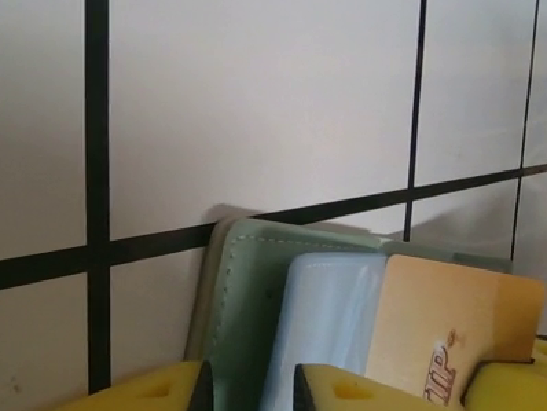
Query: how far in front of the tool tip is the yellow-orange card seen at [447, 316], along the approach
[cm]
Result: Still 4.8 centimeters.
Query: Relative to the gripper, is the yellow-orange card seen at [447, 316] on the left? Yes or no?
Result: No
